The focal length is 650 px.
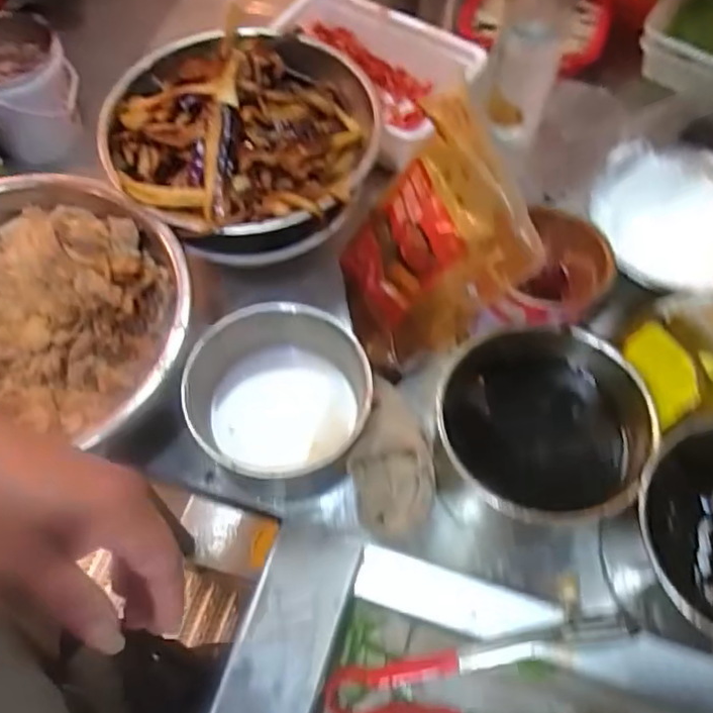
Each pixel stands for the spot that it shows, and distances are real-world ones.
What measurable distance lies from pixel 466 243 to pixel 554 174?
1.093 feet

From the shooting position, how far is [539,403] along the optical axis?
0.518 meters

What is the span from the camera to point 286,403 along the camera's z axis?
1.857 feet

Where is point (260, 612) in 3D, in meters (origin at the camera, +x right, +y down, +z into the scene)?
(-0.073, 0.195, 0.483)

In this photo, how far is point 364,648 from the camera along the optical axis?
510 mm

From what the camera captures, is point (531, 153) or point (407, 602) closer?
point (407, 602)

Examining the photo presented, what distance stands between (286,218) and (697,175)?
13.97 inches

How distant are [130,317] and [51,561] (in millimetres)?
259

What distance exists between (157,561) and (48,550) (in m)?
0.051

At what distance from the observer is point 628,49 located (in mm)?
1532

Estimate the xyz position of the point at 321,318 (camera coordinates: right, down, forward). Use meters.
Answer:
(-0.027, -0.028, 0.507)

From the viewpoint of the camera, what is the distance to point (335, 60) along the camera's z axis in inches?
25.19

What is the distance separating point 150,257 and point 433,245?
240 millimetres

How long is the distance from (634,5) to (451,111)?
125.7 centimetres

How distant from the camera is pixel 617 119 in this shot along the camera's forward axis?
75.8 cm

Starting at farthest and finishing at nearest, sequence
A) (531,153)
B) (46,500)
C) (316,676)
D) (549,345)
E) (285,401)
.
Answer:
(531,153) > (285,401) > (549,345) > (316,676) > (46,500)

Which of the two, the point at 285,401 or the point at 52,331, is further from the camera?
the point at 285,401

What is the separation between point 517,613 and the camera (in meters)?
0.490

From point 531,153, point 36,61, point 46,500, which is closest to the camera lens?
point 46,500

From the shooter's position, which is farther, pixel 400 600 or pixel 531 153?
pixel 531 153

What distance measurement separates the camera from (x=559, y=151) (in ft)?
2.451

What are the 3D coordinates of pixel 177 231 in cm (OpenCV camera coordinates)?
(-14.5, -10.0, 53.0)

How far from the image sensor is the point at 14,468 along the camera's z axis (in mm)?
303
